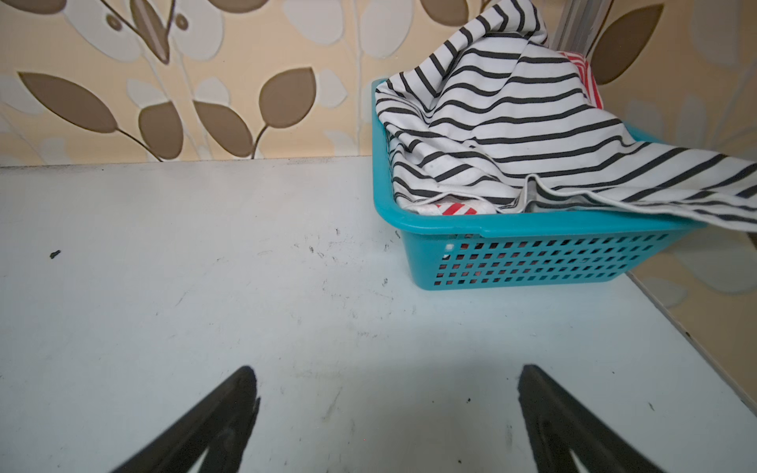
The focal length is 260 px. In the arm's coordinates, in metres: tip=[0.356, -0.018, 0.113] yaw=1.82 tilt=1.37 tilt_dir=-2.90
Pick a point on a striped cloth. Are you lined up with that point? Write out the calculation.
Striped cloth: pixel (500, 136)
Spot straight below the gripper: (381, 464)
Gap right in the picture: about 0.113 m
Gap up in the picture: about 0.211 m
Picture right, in the arm's axes = (cos(yaw), sin(yaw)) = (cos(1.82), sin(1.82)) = (-0.247, 0.969)
Picture up, in the arm's axes = (-sin(yaw), cos(yaw)) = (-0.969, -0.247)
Move = gap right * picture right + gap up * picture up = 0.113 * (-0.247, 0.969) + 0.211 * (-0.969, -0.247) = (-0.232, 0.057) m
New position = tip + move = (0.356, -0.018) + (-0.232, 0.057) = (0.124, 0.039) m
Distance to move = sqrt((-0.232)^2 + 0.057^2) = 0.239 m
Lined up (within 0.02 m)? 0.239 >= 0.02, so no
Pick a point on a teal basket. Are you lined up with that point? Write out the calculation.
Teal basket: pixel (466, 252)
Spot straight below the gripper: (381, 464)
Gap right in the picture: about 0.060 m
Gap up in the picture: about 0.099 m
Picture right, in the arm's axes = (cos(yaw), sin(yaw)) = (cos(1.82), sin(1.82)) = (-0.247, 0.969)
Picture up, in the arm's axes = (-sin(yaw), cos(yaw)) = (-0.969, -0.247)
Move = gap right * picture right + gap up * picture up = 0.060 * (-0.247, 0.969) + 0.099 * (-0.969, -0.247) = (-0.111, 0.034) m
New position = tip + move = (0.356, -0.018) + (-0.111, 0.034) = (0.245, 0.016) m
Distance to move = sqrt((-0.111)^2 + 0.034^2) = 0.116 m
Lined up (within 0.02 m)? 0.116 >= 0.02, so no
